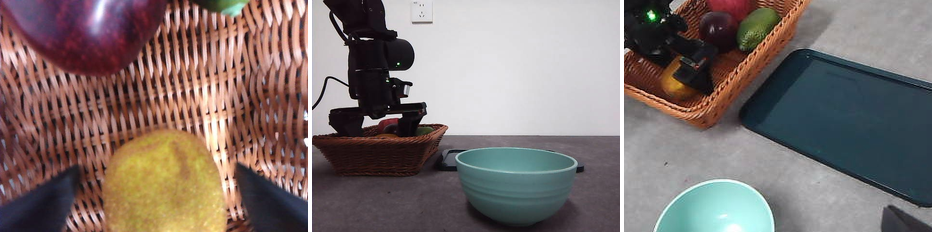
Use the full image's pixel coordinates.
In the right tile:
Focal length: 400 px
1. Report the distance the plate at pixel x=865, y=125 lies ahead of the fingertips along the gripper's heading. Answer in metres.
0.345
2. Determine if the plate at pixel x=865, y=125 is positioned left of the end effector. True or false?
false
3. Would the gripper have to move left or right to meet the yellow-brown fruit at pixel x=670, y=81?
left
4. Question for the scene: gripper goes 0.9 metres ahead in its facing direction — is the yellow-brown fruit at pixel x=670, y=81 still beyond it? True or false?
false
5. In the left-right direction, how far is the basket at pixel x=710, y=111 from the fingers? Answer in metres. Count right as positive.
-0.030
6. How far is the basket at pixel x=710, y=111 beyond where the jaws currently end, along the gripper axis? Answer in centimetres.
36.3
